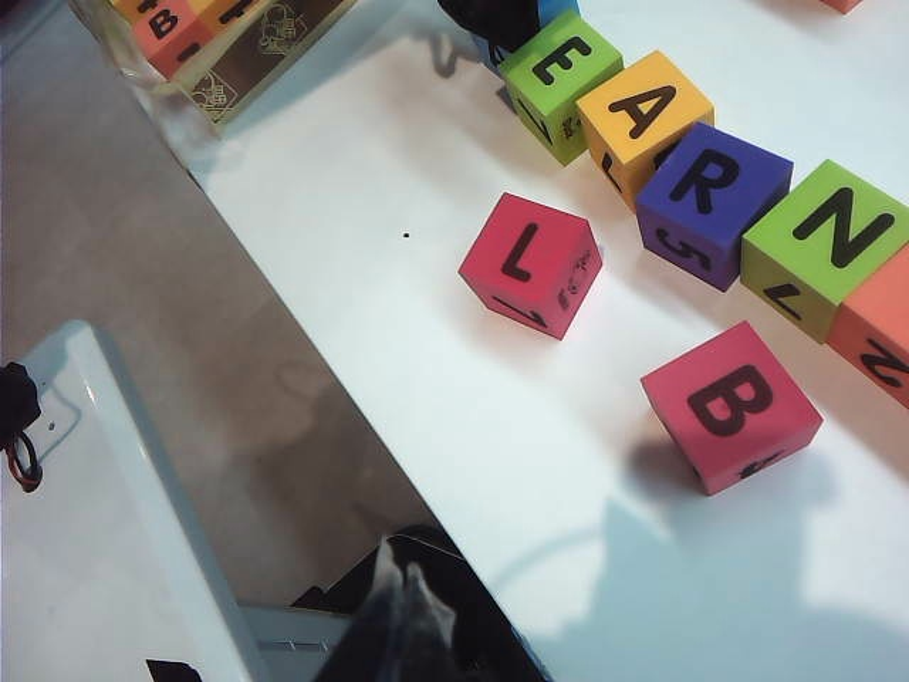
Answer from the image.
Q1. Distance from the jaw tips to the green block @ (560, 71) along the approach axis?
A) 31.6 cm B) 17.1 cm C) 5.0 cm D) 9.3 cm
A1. A)

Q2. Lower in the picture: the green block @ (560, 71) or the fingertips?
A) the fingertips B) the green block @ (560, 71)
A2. A)

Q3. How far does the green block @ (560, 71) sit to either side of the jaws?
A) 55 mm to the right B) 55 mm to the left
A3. A)

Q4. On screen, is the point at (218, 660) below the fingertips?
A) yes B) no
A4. A)

